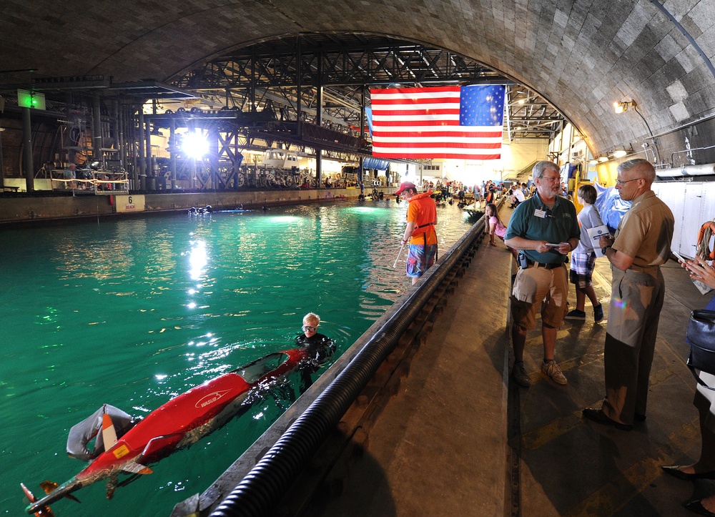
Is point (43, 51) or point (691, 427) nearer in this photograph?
point (691, 427)

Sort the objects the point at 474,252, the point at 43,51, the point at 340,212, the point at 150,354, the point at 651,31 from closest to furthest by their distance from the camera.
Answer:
the point at 150,354 < the point at 651,31 < the point at 474,252 < the point at 43,51 < the point at 340,212

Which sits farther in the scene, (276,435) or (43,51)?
(43,51)

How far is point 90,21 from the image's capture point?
58.6 ft

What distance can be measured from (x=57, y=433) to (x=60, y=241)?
1139 cm

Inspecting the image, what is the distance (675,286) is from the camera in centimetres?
732

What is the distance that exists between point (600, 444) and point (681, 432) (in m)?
0.72

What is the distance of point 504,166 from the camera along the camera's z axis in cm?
5962

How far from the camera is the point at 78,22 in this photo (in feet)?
58.3

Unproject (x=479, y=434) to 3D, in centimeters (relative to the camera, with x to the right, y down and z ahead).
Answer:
(83, 120, 286)

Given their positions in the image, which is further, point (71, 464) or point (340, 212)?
point (340, 212)

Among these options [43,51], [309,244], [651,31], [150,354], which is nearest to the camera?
[150,354]

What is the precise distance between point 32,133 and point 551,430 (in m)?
34.0

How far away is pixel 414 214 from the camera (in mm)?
6375

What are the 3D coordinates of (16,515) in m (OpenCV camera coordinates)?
(-2.23, 1.69, 2.75)

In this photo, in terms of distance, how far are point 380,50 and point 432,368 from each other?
91.4ft

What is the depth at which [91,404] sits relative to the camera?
414 cm

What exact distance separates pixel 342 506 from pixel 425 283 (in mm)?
3609

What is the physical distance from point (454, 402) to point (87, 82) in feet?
69.8

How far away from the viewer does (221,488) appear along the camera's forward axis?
2.06m

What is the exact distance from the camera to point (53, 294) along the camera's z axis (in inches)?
295

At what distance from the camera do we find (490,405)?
3254mm

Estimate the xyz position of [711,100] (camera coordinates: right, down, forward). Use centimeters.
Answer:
(638, -285, 754)
